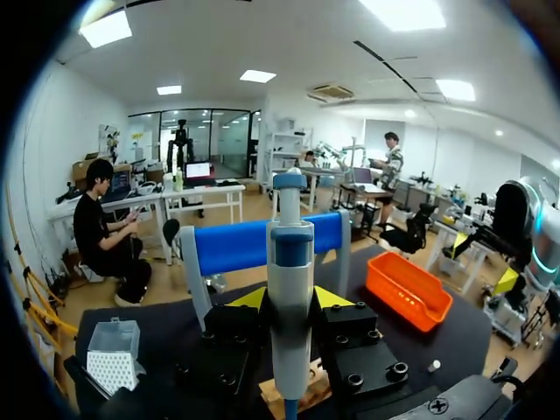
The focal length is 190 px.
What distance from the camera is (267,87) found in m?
3.561

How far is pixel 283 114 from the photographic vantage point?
170.82 inches

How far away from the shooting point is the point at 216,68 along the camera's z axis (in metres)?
2.296

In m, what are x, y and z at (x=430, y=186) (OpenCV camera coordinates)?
(3.368, -0.772, 3.461)

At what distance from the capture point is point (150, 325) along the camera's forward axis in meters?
0.302

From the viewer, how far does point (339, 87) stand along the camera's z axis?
10.023 ft

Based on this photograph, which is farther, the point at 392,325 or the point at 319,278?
the point at 319,278

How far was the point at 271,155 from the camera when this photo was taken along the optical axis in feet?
14.065

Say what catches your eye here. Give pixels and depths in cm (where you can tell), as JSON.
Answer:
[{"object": "pipette", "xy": [290, 294], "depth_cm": 8.1}, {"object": "clear tip box", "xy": [115, 366]}]

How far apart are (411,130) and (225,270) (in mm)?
5913

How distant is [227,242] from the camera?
25.7cm

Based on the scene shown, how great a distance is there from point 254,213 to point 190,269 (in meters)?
2.989

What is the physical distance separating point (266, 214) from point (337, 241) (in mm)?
2844

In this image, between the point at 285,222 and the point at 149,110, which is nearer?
the point at 285,222

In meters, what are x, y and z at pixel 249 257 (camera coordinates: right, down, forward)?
(-0.060, 0.059, 0.275)

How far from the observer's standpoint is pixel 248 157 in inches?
218.71

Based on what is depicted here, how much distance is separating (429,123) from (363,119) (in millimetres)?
2471

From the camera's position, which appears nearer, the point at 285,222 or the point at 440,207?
the point at 285,222
